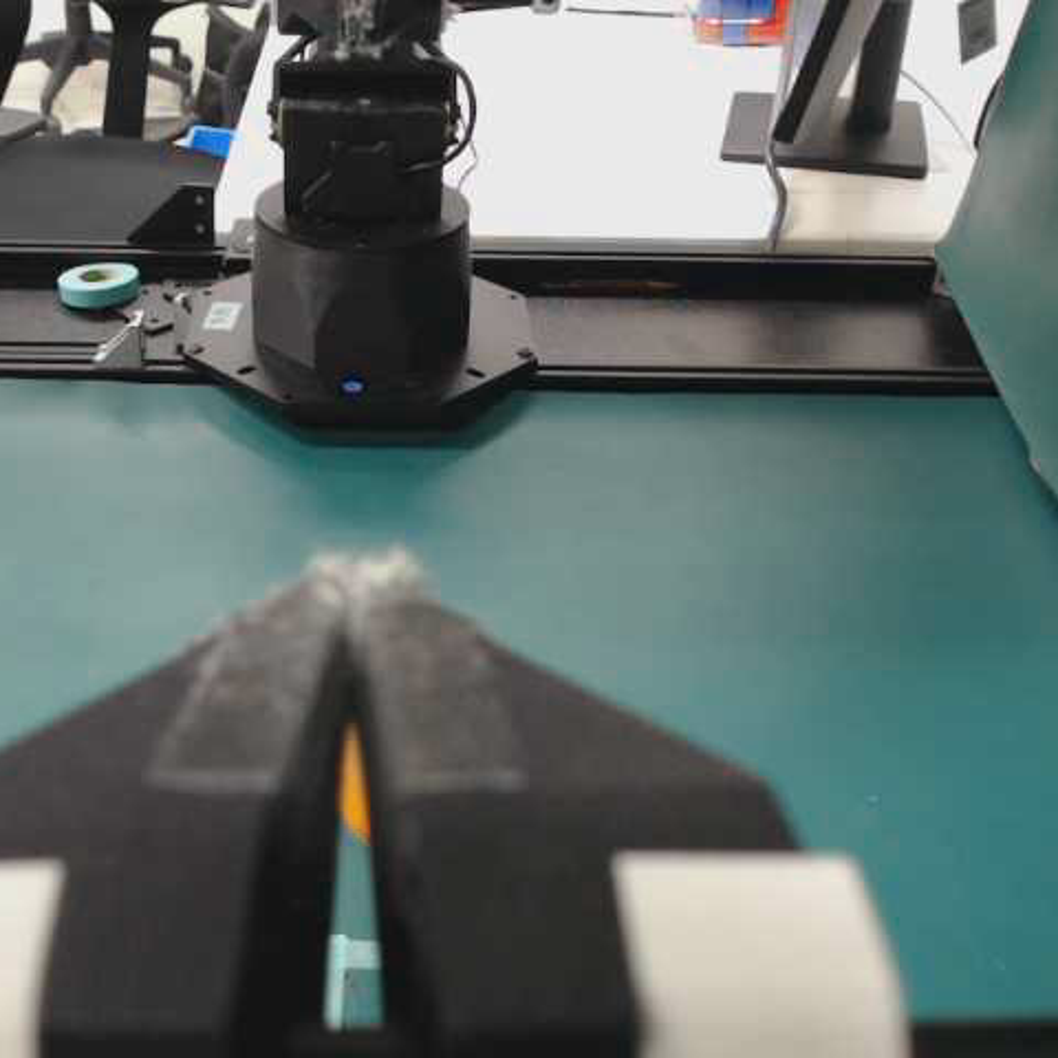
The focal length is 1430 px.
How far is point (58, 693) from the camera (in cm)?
57.8
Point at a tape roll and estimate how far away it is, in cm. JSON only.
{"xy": [98, 283], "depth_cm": 88.7}
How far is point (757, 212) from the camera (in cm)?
105.0
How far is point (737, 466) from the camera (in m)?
0.751
